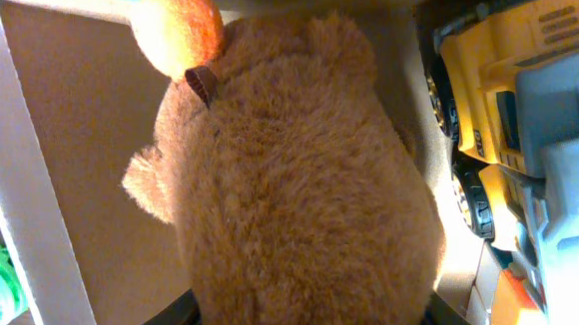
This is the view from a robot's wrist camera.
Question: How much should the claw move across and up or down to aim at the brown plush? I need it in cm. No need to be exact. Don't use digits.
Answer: One centimetre left / four centimetres up

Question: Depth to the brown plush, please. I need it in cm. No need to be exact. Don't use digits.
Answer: Seven centimetres

